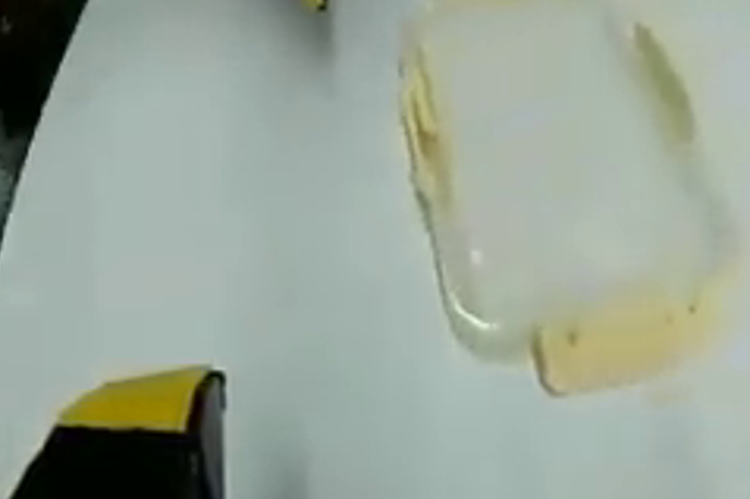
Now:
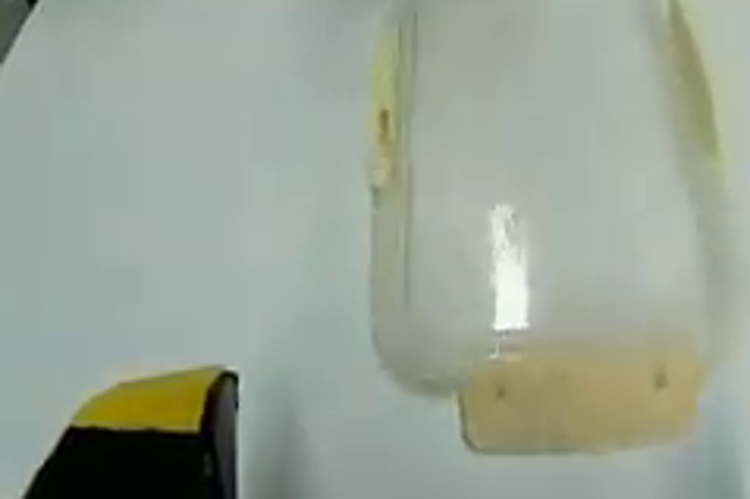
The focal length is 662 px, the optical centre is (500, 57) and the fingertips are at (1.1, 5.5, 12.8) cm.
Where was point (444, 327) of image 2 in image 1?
[505, 302]
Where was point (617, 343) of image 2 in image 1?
[646, 291]
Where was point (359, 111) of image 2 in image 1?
[387, 140]
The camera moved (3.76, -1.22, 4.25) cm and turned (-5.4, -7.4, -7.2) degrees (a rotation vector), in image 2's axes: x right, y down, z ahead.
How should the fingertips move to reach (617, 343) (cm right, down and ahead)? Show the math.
Match in image 1: (646, 291)
Lens distortion: significant, but it mostly cancels in the depth
With the camera's turn undone = (646, 291) rotated by (5.4, 7.4, 7.2) degrees = (705, 251)
Disparity in y = 251 - 343 = -92 px
Pixels from centre = 251 - 57 = 194 px
Depth = (focal length × move down - pixels from centre × move ahead) / disparity = (662 × (-1.22) - 194 × 4.25) / (-92) = (-807.64 - 824.5) / (-92) = -1632.14 / (-92) = 17.7 cm
Right of the camera ≈ 3.4 cm
Down from the camera ≈ 8.3 cm
Offset = (right, down, depth) - fingertips = (3.4, 8.3, 17.7) - (1.1, 5.5, 12.8) = (2.3, 2.8, 4.9) cm
Between the fingers? no
